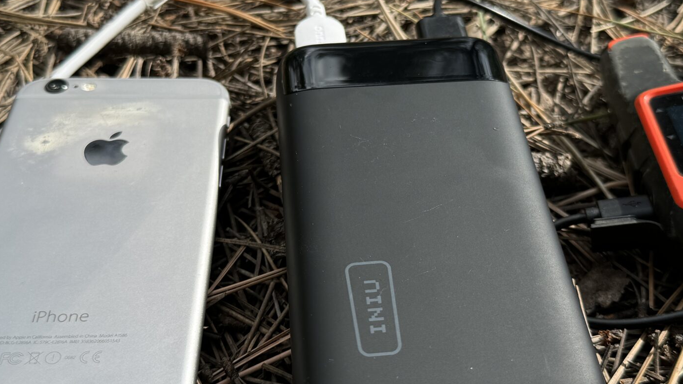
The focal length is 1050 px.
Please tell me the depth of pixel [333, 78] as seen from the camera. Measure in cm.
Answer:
31.1 cm
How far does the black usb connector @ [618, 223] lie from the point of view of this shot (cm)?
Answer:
30.8 cm
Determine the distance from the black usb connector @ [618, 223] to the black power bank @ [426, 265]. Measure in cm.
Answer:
6.9 cm
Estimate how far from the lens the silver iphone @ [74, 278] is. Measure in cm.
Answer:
28.6 cm
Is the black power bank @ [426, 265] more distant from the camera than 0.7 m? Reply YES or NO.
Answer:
NO
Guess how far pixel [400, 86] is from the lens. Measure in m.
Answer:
0.309 m
